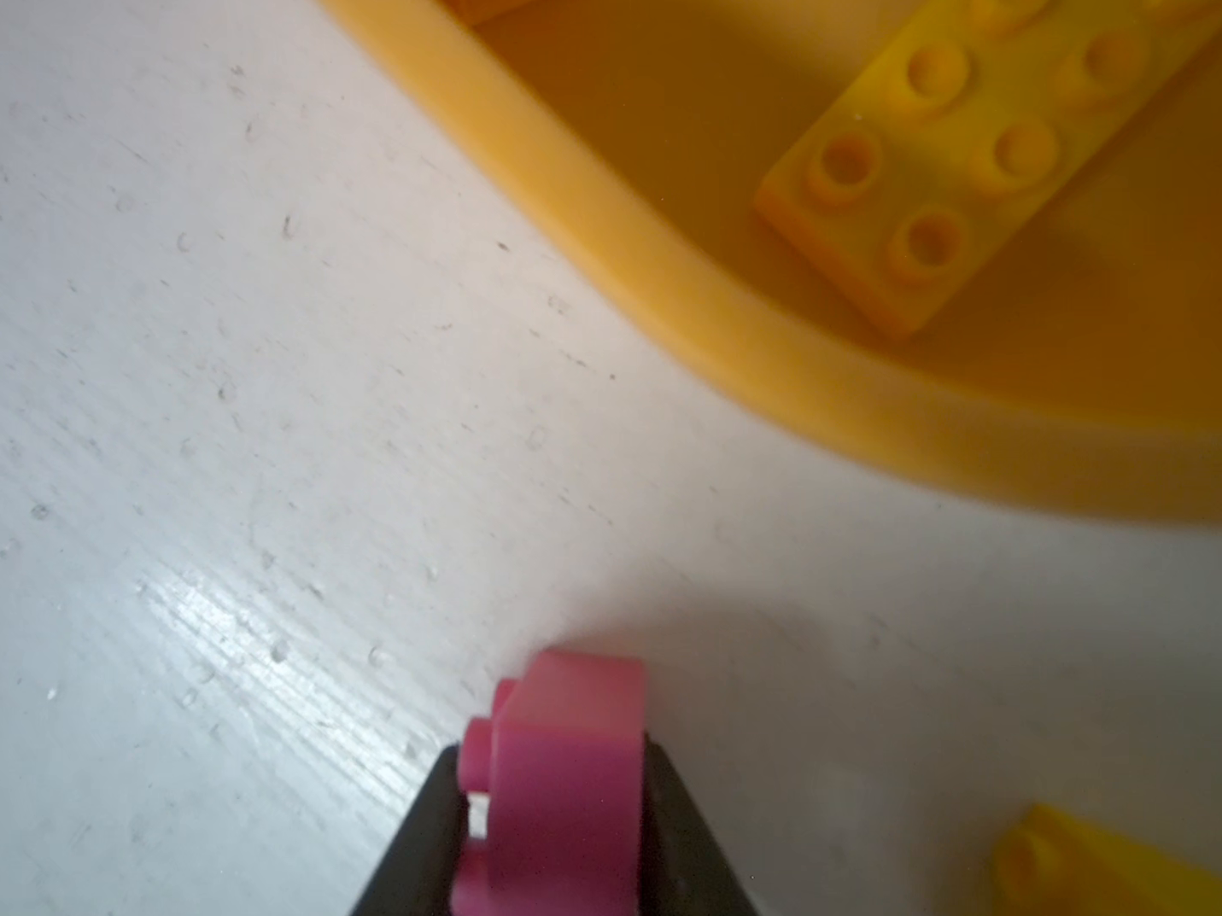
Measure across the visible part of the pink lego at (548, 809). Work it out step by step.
Actual span ≈ 1.9 cm
Endpoints: (488, 807), (640, 814)
Apparent span = sqrt((640 - 488)^2 + (814 - 807)^2) = 152 px
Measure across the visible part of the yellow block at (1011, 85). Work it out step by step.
Actual span ≈ 3.1 cm
Endpoints: (929, 3), (1086, 160)
Apparent span = sqrt((1086 - 929)^2 + (160 - 3)^2) = 222 px
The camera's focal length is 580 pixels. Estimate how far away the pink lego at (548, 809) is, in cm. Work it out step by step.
Distance from the camera = focal length * actual span / apparent span = 580 * 1.9 / 152 = 7.2 cm
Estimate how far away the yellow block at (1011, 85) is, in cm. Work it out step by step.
Distance from the camera = focal length * actual span / apparent span = 580 * 3.1 / 222 = 8.1 cm
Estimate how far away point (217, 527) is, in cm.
11.7
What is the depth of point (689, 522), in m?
0.101
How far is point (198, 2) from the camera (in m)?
0.123
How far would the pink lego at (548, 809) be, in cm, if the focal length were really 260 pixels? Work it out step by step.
Distance from the camera = focal length * actual span / apparent span = 260 * 1.9 / 152 = 3.2 cm
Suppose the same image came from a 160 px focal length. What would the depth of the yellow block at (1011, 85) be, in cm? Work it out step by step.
Distance from the camera = focal length * actual span / apparent span = 160 * 3.1 / 222 = 2.2 cm
